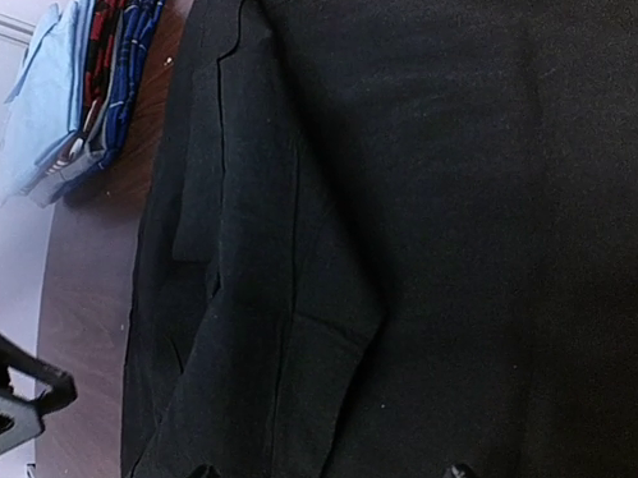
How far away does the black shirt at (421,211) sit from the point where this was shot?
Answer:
0.146 meters
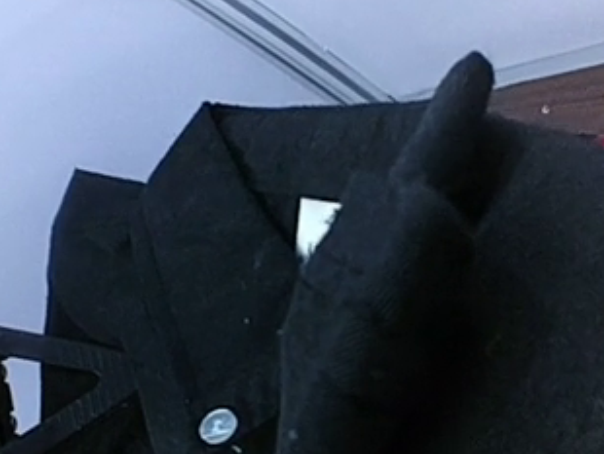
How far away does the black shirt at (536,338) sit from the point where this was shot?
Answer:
0.092 meters
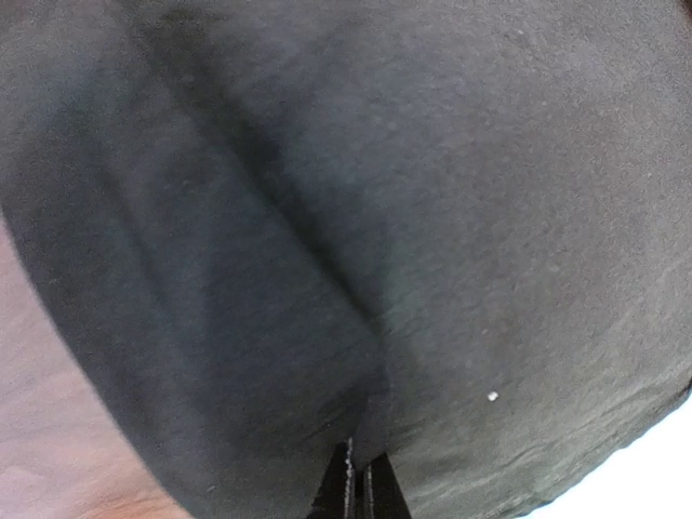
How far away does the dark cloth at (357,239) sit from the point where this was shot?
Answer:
0.087 meters
